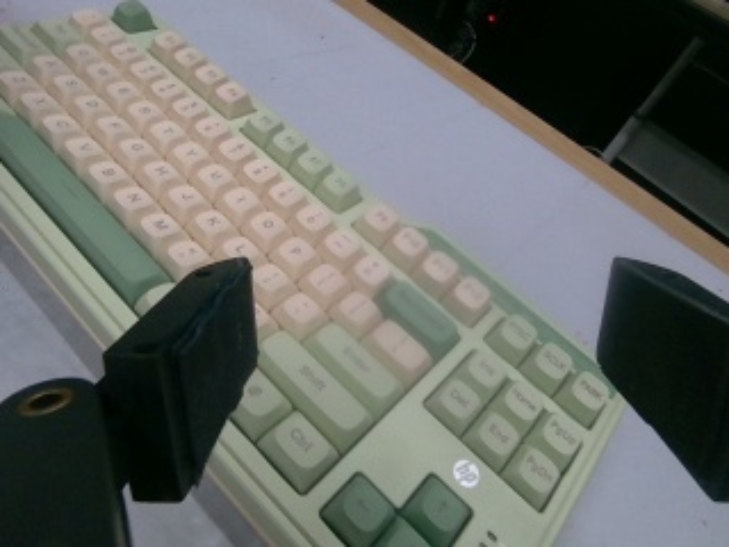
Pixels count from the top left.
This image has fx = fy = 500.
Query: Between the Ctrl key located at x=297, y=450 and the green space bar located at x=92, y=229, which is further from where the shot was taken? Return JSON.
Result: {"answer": "green space bar"}
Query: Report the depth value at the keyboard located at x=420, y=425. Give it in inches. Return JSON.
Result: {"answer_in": 7.4}
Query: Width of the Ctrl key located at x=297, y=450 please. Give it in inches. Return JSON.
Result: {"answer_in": 0.9}
